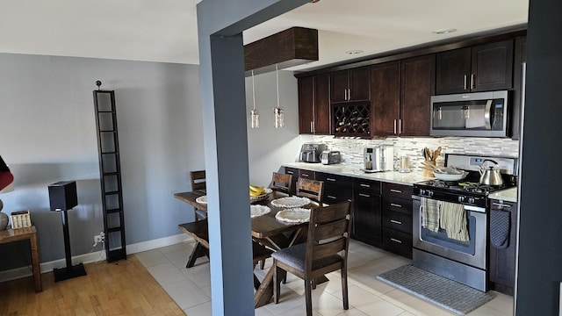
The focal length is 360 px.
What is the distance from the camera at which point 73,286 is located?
3.70 metres

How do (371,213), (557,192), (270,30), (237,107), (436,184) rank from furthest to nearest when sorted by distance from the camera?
(371,213) > (436,184) > (270,30) > (237,107) > (557,192)

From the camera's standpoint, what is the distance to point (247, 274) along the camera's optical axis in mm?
2514

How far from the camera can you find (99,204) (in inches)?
171

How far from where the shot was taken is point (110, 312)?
10.4 ft

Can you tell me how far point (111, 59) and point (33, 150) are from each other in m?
1.32

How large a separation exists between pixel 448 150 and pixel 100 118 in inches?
159

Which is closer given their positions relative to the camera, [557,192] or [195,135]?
[557,192]

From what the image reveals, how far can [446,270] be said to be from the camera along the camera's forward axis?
11.7ft

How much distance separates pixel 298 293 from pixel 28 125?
332cm

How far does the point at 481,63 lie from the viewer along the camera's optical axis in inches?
137

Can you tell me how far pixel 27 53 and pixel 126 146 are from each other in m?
1.38

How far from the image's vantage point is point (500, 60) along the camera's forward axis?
3.36m

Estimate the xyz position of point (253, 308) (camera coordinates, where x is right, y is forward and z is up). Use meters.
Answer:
(-0.19, 2.57, -1.06)

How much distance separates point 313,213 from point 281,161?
3.11 m

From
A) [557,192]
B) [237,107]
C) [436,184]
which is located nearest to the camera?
[557,192]

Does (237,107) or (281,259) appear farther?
(281,259)

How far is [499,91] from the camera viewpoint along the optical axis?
3373mm

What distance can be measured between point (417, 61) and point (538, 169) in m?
3.41

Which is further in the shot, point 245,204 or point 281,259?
point 281,259

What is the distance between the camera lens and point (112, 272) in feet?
13.2

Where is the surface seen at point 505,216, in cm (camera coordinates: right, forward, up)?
(190, 309, -49)

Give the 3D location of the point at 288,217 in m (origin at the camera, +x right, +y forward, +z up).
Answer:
(0.06, 3.06, -0.50)
